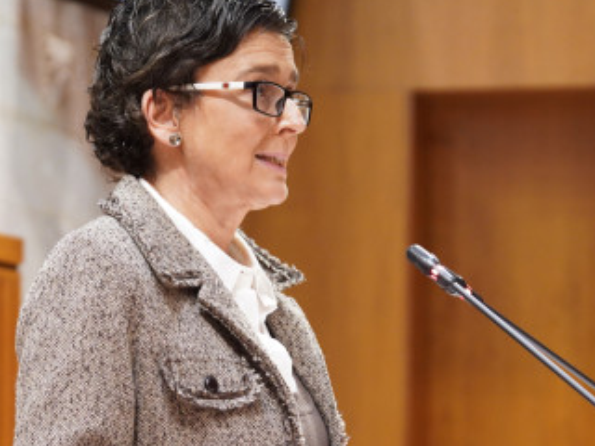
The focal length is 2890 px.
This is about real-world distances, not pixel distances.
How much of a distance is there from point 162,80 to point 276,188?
19 cm

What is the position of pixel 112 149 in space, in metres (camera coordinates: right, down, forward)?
(-0.22, -0.09, 3.45)

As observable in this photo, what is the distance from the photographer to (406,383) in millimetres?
9801

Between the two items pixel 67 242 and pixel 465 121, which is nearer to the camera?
pixel 67 242

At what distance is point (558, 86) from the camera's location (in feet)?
31.8

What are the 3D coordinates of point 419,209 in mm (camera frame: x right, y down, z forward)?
(432, -50, 10254)

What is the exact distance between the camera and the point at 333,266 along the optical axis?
32.8 feet

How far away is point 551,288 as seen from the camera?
10.0 meters

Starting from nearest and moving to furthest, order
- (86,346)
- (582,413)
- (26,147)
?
(86,346)
(26,147)
(582,413)

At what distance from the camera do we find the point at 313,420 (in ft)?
11.0

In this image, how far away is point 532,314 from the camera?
10.0m

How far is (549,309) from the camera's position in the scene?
32.9ft

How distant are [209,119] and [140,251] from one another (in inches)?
9.3

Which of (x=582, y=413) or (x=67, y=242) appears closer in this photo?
(x=67, y=242)

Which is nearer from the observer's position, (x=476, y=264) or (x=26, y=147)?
(x=26, y=147)

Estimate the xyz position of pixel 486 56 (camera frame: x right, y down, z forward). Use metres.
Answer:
(0.64, -0.56, 9.80)

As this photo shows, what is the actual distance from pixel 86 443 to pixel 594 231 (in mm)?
7253

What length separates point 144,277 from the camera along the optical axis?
10.2ft

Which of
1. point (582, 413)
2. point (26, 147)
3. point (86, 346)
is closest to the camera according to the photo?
point (86, 346)

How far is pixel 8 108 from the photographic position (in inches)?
317

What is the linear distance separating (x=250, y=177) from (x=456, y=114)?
22.8 feet

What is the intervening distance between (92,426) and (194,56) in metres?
0.62

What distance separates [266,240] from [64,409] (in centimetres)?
741
